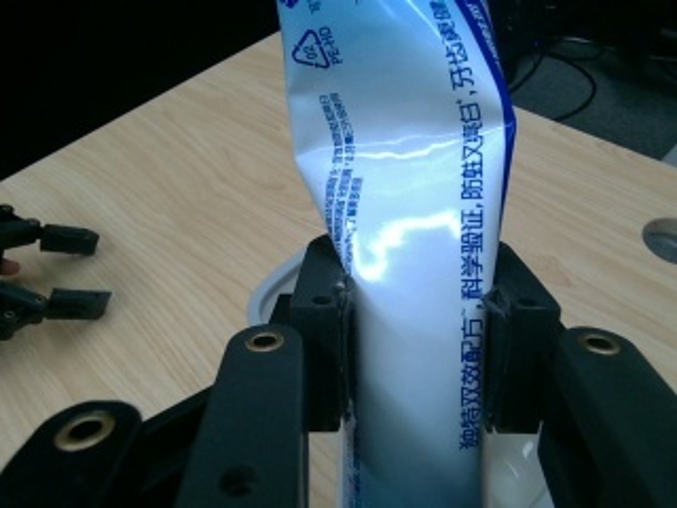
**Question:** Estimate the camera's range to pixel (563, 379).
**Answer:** Close to 0.064 metres.

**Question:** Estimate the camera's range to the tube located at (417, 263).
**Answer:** Close to 0.077 metres.

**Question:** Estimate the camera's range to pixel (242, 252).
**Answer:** Close to 0.388 metres.

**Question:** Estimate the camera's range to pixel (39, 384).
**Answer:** Close to 0.335 metres.

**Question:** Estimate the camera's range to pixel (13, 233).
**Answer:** Close to 0.355 metres.

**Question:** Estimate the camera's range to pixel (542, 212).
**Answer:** Close to 0.374 metres.

